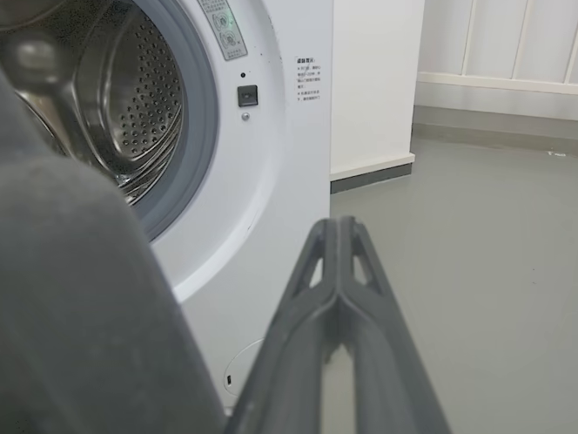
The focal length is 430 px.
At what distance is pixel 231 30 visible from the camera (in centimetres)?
43.7

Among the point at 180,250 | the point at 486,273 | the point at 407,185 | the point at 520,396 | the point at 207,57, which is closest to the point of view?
the point at 207,57

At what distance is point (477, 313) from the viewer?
0.82m

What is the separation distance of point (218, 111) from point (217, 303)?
0.799ft

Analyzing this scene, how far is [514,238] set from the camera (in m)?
1.04

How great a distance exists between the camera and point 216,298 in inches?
22.08

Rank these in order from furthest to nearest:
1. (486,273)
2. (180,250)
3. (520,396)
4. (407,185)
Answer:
1. (407,185)
2. (486,273)
3. (520,396)
4. (180,250)

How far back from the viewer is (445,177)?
1.36 meters

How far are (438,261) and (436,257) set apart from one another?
0.02m

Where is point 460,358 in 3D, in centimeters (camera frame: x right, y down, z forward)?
(30.2, 25.2, 73.4)

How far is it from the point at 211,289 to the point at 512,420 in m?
0.49

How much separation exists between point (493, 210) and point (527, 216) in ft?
0.30

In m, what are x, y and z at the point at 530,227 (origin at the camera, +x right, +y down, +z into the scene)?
(0.644, 0.028, 1.079)

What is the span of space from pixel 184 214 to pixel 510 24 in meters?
1.50

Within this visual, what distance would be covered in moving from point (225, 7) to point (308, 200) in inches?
9.41

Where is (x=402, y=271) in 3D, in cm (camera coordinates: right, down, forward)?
(25.6, 12.4, 95.7)

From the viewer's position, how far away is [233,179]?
0.52 metres

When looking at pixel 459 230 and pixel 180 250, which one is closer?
pixel 180 250

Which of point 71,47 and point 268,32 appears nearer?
point 268,32

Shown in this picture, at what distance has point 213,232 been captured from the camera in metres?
0.53

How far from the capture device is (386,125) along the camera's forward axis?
51.11 inches

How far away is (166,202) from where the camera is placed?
19.56 inches

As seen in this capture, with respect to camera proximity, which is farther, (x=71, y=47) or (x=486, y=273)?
(x=486, y=273)
